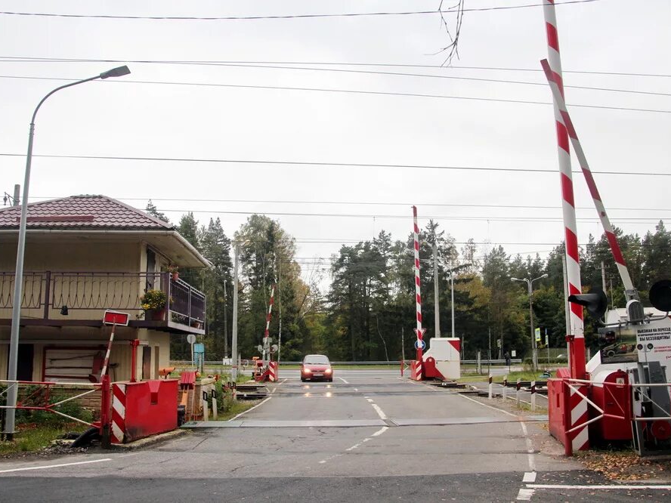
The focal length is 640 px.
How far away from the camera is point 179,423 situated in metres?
15.1

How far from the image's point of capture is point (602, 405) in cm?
970

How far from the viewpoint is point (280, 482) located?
321 inches

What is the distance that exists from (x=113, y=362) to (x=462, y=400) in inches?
456

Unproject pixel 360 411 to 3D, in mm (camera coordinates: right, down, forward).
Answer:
(758, 4772, 19210)

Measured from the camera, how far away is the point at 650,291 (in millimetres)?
9032

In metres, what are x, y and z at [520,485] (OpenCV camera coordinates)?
(2.23, 2.83, 7.75)

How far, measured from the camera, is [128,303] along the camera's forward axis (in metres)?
18.3

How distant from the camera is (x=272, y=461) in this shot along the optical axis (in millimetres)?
10179

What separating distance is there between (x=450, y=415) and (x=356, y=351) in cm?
6004

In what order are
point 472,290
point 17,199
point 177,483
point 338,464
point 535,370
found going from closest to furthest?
point 177,483
point 338,464
point 17,199
point 535,370
point 472,290

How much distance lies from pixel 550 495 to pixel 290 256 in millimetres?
69556

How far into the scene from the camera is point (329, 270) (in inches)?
3126

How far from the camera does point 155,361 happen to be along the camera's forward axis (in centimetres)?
2137

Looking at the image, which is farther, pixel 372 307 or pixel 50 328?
pixel 372 307

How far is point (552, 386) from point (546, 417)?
4.74m

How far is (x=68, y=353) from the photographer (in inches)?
732

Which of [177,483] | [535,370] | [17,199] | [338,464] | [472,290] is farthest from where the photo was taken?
[472,290]

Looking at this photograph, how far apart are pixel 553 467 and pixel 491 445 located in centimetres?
269

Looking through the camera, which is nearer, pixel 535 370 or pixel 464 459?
pixel 464 459

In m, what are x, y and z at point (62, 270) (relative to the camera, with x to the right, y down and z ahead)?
(-7.91, 0.56, 18.77)

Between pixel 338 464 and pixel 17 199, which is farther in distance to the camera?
pixel 17 199

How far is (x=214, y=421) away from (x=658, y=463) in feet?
36.0
